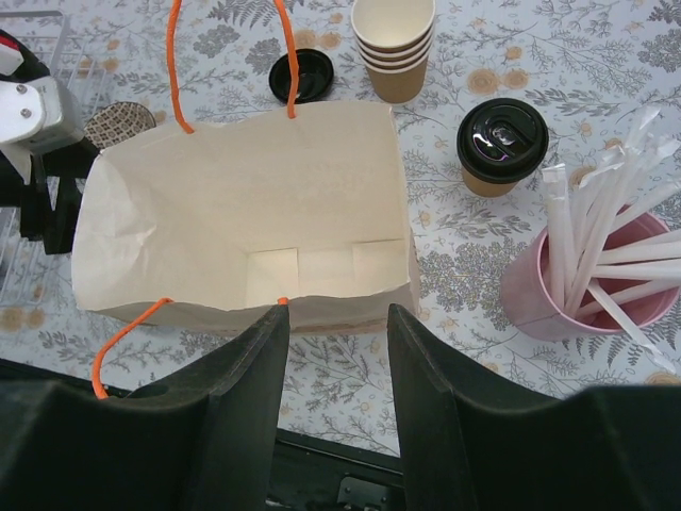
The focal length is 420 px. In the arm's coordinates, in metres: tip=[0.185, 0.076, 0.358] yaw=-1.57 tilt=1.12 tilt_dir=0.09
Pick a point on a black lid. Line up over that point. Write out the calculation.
Black lid: pixel (502, 138)
Where the gripper would land: (398, 347)
Offset right in the image ~ 0.115 m
Offset up in the image ~ 0.196 m
Image right, in the arm's axes = (cos(yaw), sin(yaw)) = (cos(-1.57), sin(-1.57)) = (0.001, -1.000)
Image up, in the arm's axes = (-sin(yaw), cos(yaw)) = (1.000, 0.001)
Move = offset right * image right + offset up * image up = 0.115 * (0.001, -1.000) + 0.196 * (1.000, 0.001) = (0.196, -0.115) m
Goal = tip + move = (0.185, 0.076) + (0.196, -0.115) = (0.381, -0.039) m
Distance to move = sqrt(0.196**2 + (-0.115)**2) = 0.227 m
Already lined up (within 0.02 m)? 0.227 >= 0.02, so no
